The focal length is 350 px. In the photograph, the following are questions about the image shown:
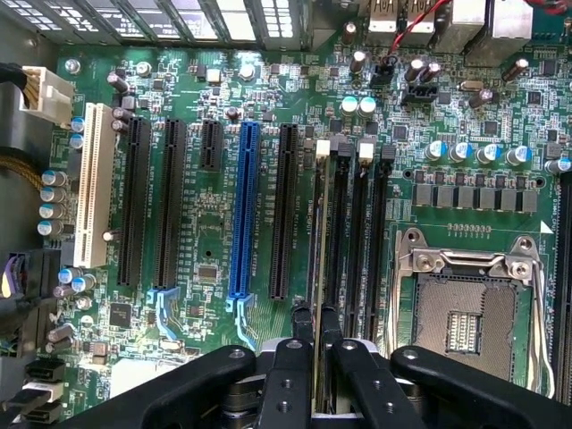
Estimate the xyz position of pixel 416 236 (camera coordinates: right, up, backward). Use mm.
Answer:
(68, -9, -181)

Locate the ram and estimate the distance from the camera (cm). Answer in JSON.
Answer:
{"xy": [319, 241], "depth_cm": 18.2}

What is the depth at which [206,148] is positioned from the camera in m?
0.181

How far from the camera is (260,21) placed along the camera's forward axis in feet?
0.532

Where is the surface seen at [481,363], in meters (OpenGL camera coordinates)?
(0.099, -0.073, -0.176)

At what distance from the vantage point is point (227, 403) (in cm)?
9.6

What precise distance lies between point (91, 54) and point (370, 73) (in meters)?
0.156

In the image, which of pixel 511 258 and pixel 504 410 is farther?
pixel 511 258

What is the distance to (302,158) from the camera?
187 millimetres

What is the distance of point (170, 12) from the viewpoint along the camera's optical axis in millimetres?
164

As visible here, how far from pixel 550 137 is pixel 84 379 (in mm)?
280

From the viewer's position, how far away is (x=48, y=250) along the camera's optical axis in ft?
0.613

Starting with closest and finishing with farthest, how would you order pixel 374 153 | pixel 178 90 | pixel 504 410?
pixel 504 410 → pixel 374 153 → pixel 178 90

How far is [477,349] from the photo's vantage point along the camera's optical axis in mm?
176

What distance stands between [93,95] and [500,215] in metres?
0.229

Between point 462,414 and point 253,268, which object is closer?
point 462,414

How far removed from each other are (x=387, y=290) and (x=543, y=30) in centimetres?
15.3

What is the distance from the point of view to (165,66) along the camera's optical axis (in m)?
0.194
